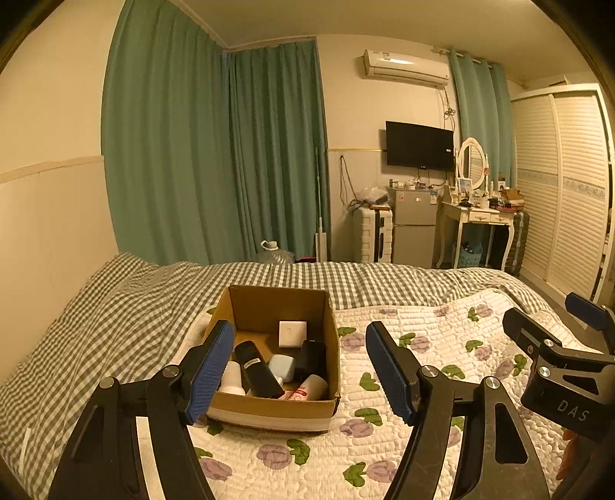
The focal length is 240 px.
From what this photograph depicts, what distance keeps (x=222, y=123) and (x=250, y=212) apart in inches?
37.49

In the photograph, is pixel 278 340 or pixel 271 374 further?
pixel 278 340

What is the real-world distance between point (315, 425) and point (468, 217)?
2085 millimetres

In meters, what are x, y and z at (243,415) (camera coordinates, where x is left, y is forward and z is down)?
(0.067, 0.245, 0.189)

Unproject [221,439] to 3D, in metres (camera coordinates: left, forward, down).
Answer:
(0.104, 0.247, 0.242)

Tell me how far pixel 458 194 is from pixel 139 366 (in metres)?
2.438

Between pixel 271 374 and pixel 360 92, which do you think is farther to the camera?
pixel 360 92

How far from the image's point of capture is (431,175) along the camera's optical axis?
1.939 metres

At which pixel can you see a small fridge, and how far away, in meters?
(413,227), 1.814 meters

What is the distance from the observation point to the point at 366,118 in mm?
1874

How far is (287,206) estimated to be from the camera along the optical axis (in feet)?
7.583

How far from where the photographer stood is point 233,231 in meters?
2.198

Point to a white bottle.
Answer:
(233, 379)

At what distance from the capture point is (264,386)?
0.982 ft

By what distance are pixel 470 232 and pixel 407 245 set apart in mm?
872

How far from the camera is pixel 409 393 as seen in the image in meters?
0.069

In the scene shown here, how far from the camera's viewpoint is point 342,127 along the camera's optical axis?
1950 millimetres

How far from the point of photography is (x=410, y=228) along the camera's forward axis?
5.962 ft

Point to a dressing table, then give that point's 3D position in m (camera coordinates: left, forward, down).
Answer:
(481, 219), at (-1.620, 1.601, -0.384)

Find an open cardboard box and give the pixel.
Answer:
(231,408)

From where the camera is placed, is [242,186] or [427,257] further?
[242,186]

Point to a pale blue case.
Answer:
(283, 367)

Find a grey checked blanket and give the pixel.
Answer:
(115, 308)
